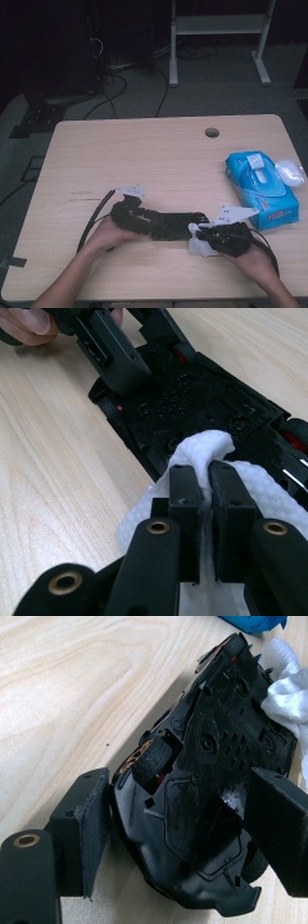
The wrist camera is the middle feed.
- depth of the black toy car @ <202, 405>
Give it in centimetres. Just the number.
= 14.0
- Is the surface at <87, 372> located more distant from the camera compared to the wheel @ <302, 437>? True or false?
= True
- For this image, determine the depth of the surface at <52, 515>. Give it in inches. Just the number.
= 6.0
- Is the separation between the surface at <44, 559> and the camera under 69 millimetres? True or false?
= False
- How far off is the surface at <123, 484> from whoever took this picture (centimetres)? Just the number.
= 15.8
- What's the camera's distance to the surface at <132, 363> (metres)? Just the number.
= 0.137
